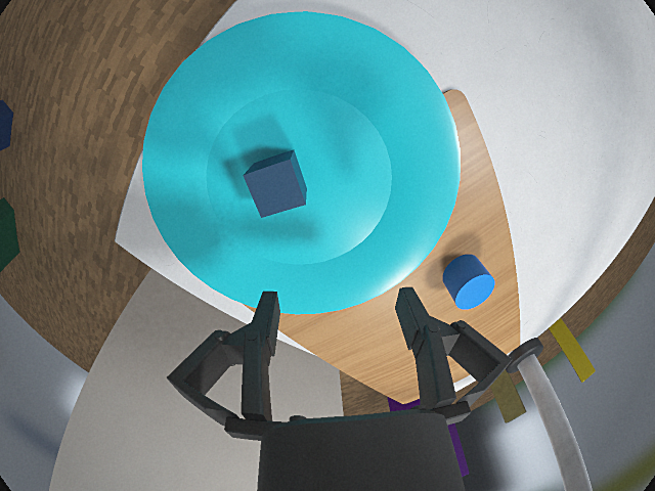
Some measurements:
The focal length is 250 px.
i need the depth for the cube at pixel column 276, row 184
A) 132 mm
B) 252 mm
A
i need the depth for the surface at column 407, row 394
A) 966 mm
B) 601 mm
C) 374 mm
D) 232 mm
C
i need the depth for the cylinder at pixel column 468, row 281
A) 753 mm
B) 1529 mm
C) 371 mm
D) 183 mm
D
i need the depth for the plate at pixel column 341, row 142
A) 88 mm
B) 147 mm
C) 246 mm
B
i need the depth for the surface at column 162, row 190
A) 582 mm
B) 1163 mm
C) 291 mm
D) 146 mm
D
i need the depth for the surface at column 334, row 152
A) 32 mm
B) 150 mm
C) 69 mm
B
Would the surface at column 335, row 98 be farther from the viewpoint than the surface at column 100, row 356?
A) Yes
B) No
B
